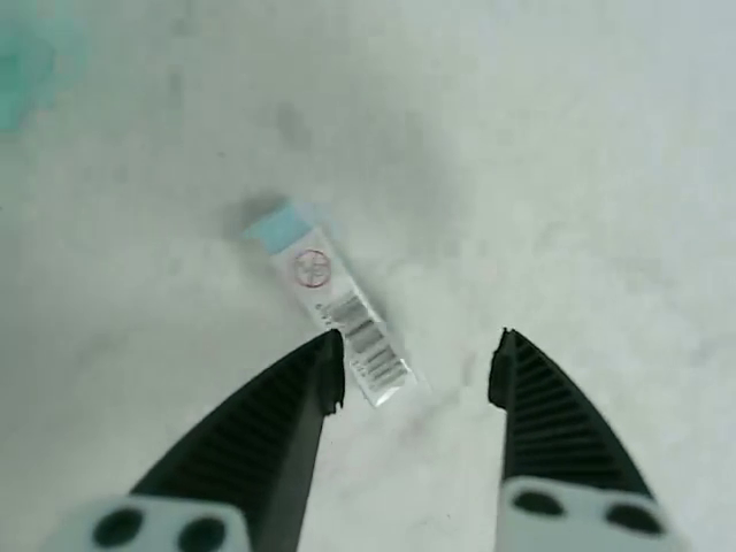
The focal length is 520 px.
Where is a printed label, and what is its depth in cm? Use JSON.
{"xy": [331, 305], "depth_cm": 15.9}
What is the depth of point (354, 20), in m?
0.154
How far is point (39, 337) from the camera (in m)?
0.165
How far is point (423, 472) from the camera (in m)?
0.186
